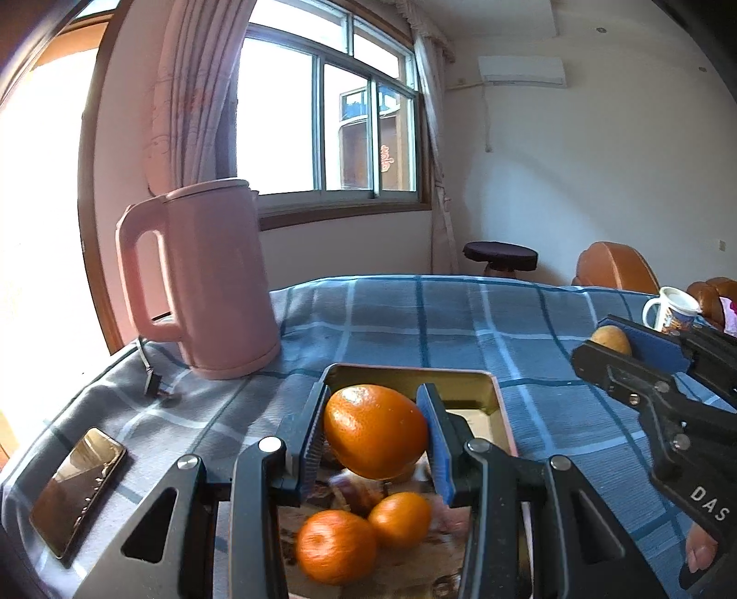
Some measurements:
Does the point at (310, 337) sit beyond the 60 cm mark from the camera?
no
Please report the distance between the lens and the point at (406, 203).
Depth: 199.7 cm.
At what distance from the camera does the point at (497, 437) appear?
Looks like 19.2 cm.
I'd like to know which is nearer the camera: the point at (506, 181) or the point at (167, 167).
The point at (167, 167).
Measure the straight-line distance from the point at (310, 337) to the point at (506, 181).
I get 249.1 cm.
